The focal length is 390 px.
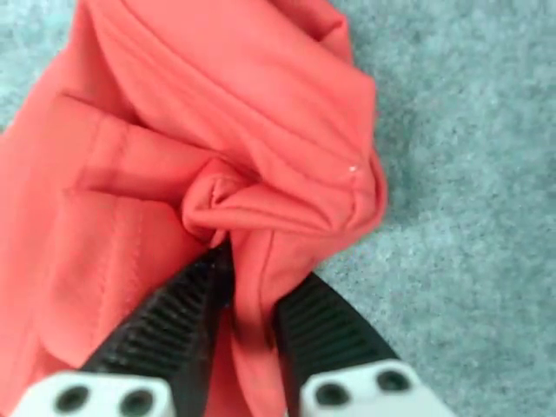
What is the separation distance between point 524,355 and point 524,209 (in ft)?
0.169

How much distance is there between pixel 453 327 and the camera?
0.413 ft

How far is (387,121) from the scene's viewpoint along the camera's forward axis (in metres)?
0.103

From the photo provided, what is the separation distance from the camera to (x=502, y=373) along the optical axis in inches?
5.17

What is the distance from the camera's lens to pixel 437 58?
0.097m

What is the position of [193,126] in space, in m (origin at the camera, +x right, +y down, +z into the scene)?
(-0.019, -0.018, 0.095)

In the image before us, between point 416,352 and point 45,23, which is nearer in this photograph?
point 45,23

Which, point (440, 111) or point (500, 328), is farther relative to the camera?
point (500, 328)

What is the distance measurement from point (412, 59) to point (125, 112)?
0.236 feet

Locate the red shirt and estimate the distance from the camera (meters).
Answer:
[217, 130], 0.094 meters

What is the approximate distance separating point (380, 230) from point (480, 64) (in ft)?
0.163

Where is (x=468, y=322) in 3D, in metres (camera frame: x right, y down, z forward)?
(0.062, 0.038, 0.125)

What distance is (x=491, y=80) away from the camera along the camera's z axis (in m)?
0.099

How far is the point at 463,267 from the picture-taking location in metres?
0.118

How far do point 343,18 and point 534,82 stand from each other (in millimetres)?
52

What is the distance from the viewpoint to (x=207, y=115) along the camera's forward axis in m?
0.093

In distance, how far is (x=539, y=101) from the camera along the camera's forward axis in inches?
3.99
